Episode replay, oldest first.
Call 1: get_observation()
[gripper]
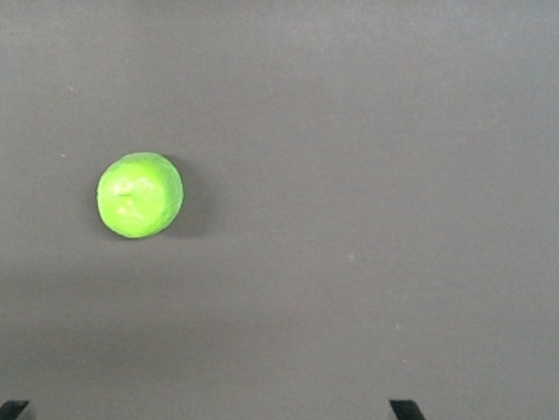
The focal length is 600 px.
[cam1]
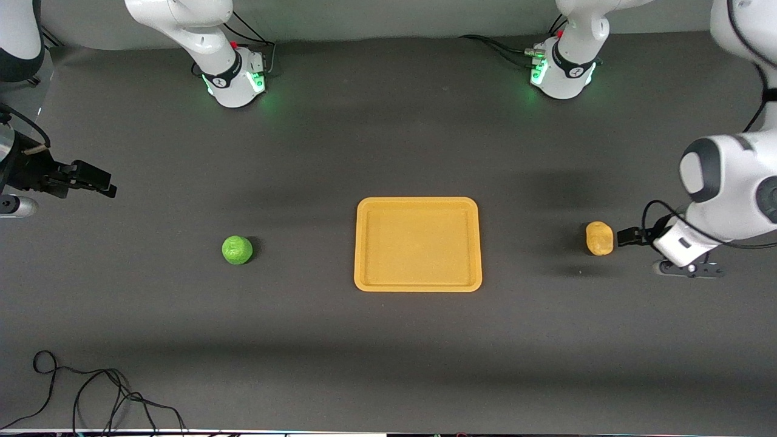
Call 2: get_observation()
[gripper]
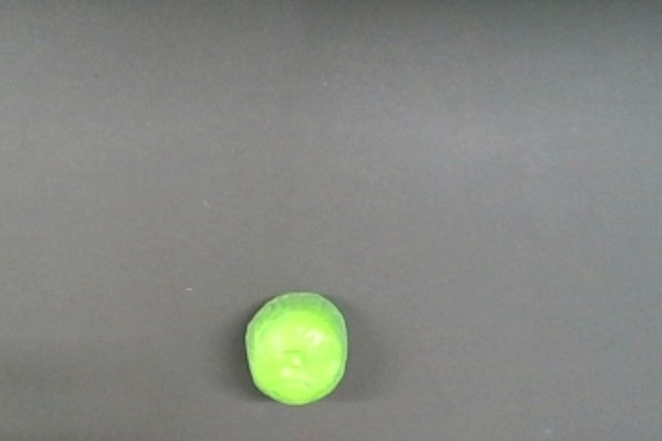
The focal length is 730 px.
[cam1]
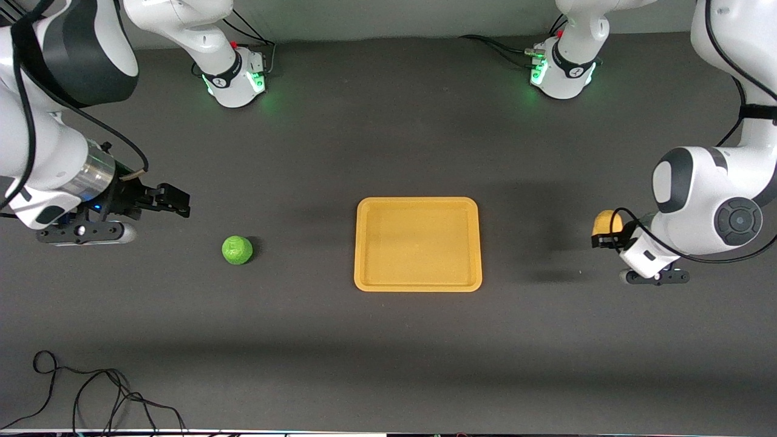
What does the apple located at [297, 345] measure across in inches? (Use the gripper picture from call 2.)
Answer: 2.6 in
